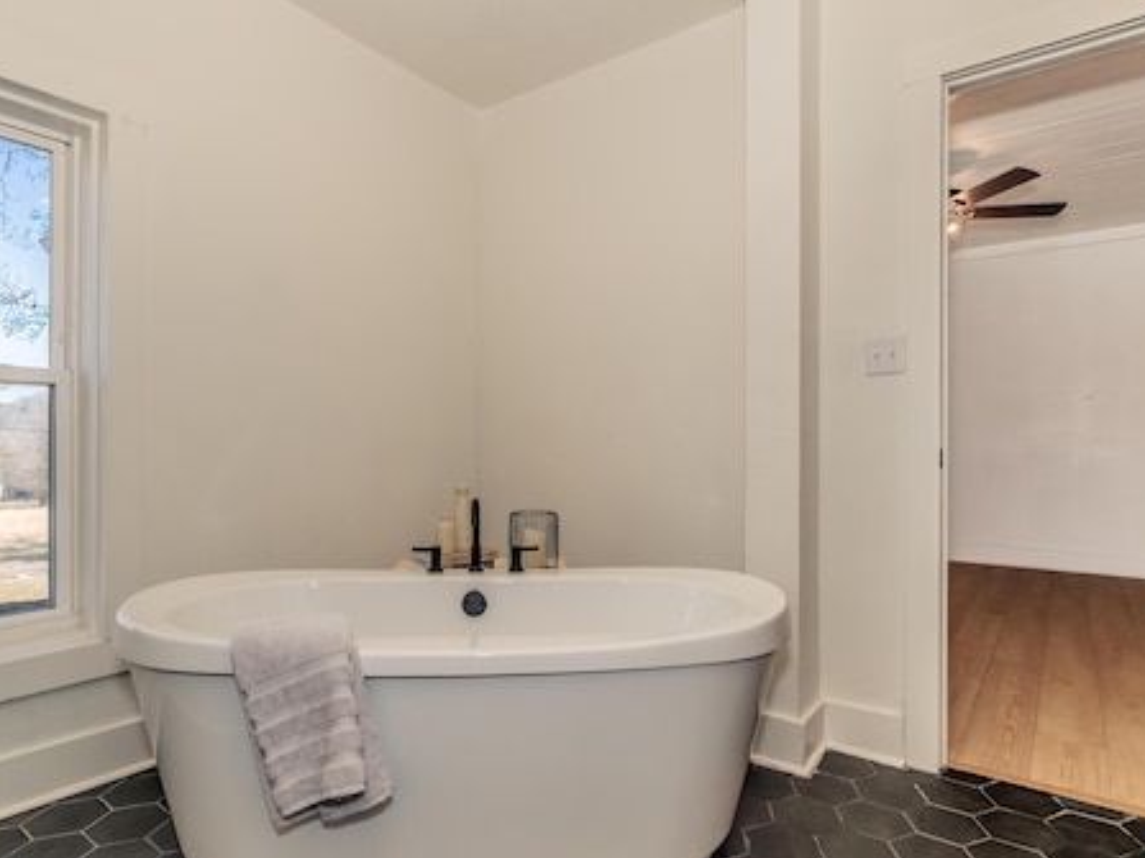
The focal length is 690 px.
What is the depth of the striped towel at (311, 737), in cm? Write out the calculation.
Endpoints: (285, 621), (336, 822)
Physical size ≈ 37.3 cm
Size in pixels = √((336 - 285)² + (822 - 621)²) = 207 px
Distance = focal length · physical size / size in pixels = 690 · 37.3 / 207 = 124.3 cm
